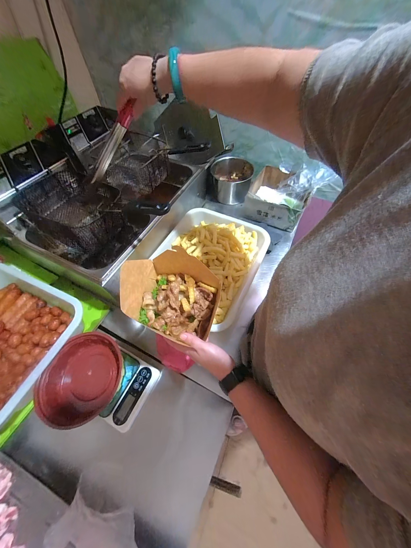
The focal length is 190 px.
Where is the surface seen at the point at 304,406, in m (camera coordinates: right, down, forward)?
(0.095, 0.127, 0.181)

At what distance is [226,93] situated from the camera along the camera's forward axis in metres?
0.313

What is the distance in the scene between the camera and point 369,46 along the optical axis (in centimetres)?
18.6

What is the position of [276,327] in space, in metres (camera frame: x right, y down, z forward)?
(0.090, 0.068, 0.239)

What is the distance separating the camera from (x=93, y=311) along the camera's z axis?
21.76 inches

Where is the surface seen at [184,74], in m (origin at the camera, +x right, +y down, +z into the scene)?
(-0.035, -0.336, 0.317)

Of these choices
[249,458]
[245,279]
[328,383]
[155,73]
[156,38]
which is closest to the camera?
[328,383]

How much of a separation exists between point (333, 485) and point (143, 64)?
69.9 centimetres

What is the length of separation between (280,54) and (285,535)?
1.632 m

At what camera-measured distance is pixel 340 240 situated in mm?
199

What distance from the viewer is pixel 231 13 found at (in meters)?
0.553

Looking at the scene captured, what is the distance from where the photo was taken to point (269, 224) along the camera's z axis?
2.372 feet

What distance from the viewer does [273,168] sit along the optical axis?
0.762 meters

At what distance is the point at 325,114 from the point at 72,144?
0.703 meters

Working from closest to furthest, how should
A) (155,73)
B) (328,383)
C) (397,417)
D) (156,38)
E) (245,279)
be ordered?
(397,417), (328,383), (155,73), (245,279), (156,38)

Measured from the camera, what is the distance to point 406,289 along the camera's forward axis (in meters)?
0.140

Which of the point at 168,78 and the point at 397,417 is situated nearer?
the point at 397,417

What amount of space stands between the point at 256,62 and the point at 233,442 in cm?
139.5

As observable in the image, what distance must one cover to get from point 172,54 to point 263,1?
42.2 centimetres

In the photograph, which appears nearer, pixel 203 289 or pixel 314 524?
pixel 314 524

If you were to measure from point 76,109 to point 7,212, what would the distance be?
0.630 meters

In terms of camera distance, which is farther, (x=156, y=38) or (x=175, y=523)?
(x=156, y=38)

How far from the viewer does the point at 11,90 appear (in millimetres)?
622
